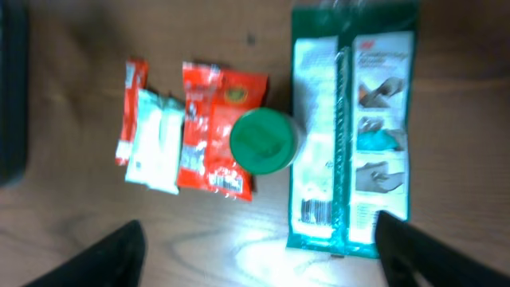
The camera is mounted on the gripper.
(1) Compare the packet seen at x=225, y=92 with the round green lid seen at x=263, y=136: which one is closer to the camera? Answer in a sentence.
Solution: Of the packet seen at x=225, y=92 and the round green lid seen at x=263, y=136, the one in front from the camera's view is the round green lid.
